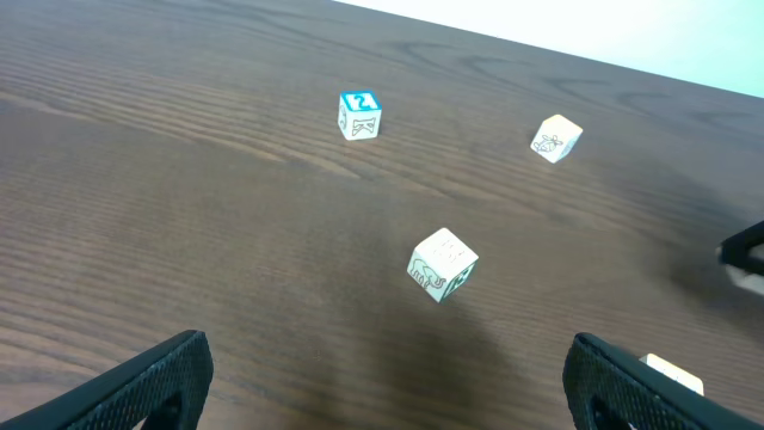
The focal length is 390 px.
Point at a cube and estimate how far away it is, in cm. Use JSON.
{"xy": [442, 264], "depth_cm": 23.4}
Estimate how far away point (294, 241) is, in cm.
26.4
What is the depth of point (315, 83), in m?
0.40
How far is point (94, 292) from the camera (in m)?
0.22
